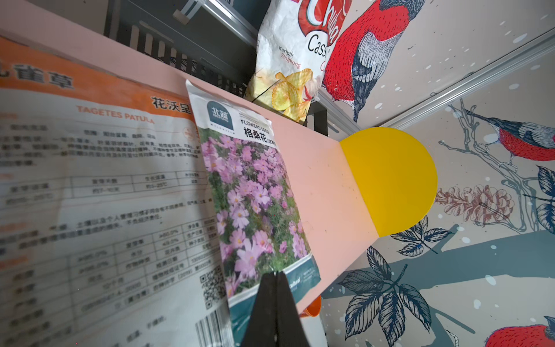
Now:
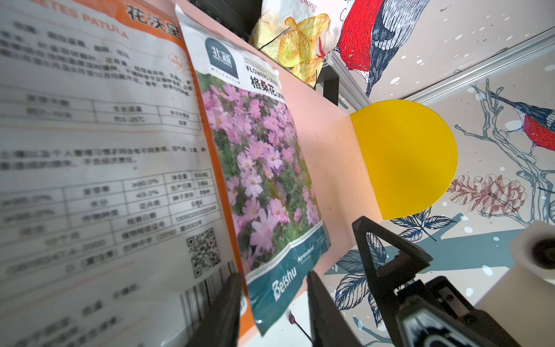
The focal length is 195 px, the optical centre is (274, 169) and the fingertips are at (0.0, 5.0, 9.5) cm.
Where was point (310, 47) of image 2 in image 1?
[297, 94]
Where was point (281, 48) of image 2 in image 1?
[273, 96]
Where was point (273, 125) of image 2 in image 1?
[262, 167]
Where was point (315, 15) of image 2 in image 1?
[300, 70]
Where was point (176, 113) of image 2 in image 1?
[189, 175]
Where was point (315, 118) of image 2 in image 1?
[306, 152]
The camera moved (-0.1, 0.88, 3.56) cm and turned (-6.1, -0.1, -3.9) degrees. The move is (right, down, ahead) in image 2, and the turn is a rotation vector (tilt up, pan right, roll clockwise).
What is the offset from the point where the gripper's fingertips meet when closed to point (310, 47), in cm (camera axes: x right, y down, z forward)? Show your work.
Match in image 1: (297, 94)
Lens distortion: small, but non-square pixels can throw off triangulation
Estimated depth ≈ 24.0 cm
Right of the camera ≈ 4.4 cm
Down from the camera ≈ -14.0 cm
From the fingertips = (right, down, depth) − fingertips = (4.4, -14.0, 24.0) − (0.0, 5.0, 9.5) = (4.4, -19.0, 14.5) cm
Between the fingers? no
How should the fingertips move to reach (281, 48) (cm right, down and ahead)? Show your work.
Match in image 1: (273, 96)
Lens distortion: small, but non-square pixels can throw off triangulation
Estimated depth ≈ 24.7 cm
Right of the camera ≈ 0.9 cm
Down from the camera ≈ -14.3 cm
From the fingertips = (right, down, depth) − fingertips = (0.9, -14.3, 24.7) − (0.0, 5.0, 9.5) = (0.9, -19.3, 15.2) cm
Between the fingers? no
